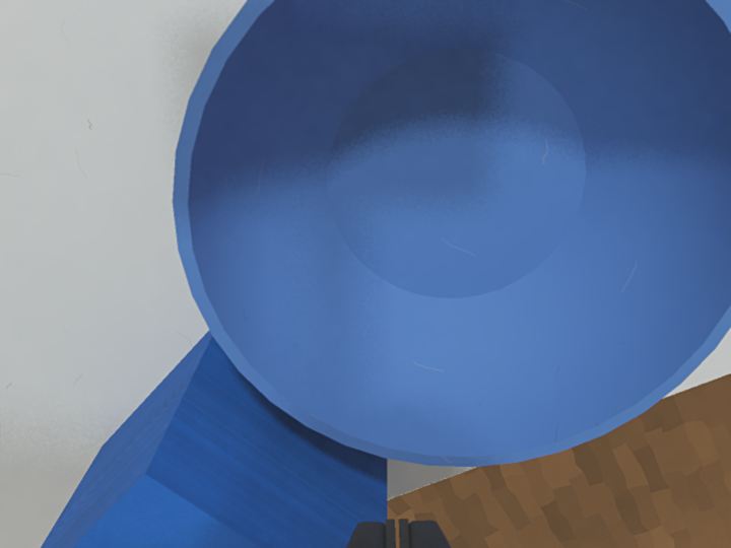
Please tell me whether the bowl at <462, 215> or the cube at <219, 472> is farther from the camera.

The bowl

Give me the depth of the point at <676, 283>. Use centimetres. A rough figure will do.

14 cm

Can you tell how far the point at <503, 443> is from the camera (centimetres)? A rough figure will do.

15 cm

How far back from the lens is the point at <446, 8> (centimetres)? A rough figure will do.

13 cm

